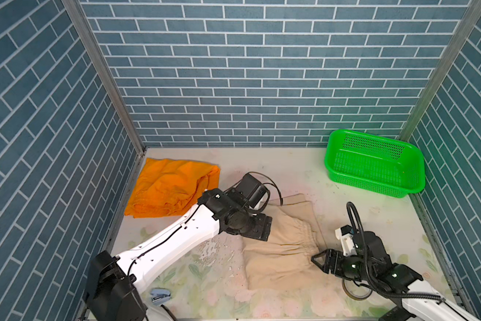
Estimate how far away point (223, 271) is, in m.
0.882
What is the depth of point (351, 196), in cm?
108.1
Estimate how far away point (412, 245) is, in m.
0.950
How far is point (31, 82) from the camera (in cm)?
68.5
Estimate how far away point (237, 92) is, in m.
1.062
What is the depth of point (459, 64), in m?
0.907
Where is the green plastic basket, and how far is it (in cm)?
(383, 166), 118.0 cm
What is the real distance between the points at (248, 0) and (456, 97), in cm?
76.5
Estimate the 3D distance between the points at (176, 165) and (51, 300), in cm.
59.1
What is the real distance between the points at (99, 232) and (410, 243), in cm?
110.9
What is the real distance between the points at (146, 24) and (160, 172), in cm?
53.5
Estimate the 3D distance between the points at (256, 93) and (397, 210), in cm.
71.3
